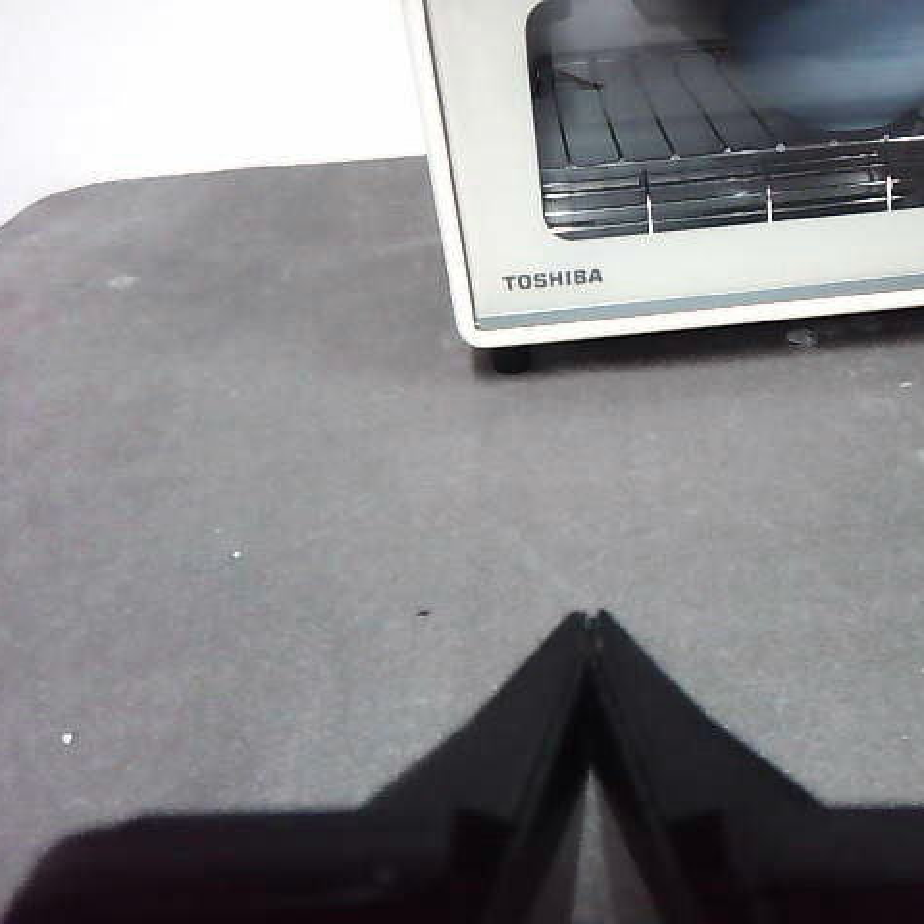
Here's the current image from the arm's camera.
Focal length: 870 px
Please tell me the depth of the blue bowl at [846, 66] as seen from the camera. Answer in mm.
329
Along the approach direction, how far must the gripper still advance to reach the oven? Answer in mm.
257
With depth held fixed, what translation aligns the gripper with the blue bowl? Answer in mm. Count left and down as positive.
-95, -95
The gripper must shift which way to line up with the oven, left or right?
right
